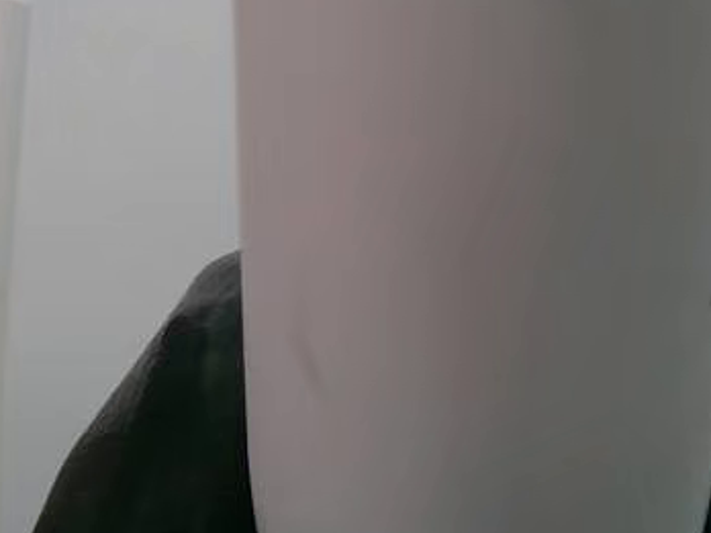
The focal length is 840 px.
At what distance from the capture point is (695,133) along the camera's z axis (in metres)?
0.063

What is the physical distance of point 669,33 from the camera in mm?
60

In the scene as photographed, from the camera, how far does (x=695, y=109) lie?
2.47 inches

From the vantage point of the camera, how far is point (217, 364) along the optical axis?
0.063 m

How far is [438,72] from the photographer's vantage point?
6.1cm

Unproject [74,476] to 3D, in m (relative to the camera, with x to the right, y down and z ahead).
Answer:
(-0.019, 0.015, 0.058)

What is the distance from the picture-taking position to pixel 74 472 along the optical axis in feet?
0.193

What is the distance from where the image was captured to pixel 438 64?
6.1cm

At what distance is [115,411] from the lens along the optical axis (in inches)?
2.45

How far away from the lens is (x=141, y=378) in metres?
0.064
